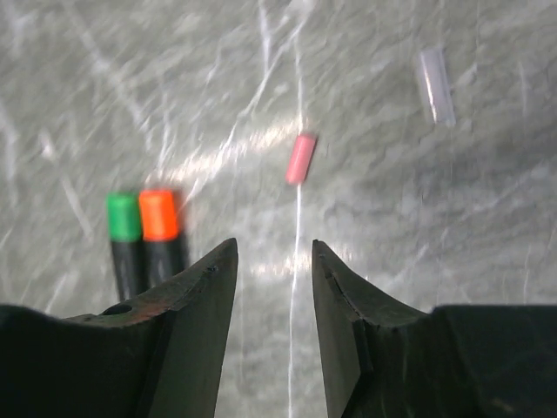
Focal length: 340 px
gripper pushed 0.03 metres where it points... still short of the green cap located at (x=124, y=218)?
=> Yes.
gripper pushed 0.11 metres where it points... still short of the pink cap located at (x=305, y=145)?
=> No.
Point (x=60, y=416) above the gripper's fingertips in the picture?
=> No.
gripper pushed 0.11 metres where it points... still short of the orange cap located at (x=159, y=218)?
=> No.
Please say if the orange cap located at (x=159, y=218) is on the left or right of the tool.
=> left
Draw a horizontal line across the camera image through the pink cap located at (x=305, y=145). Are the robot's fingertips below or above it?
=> Below.
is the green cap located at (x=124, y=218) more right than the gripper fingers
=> No.
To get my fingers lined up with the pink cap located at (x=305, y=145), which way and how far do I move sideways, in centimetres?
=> 1.7 right
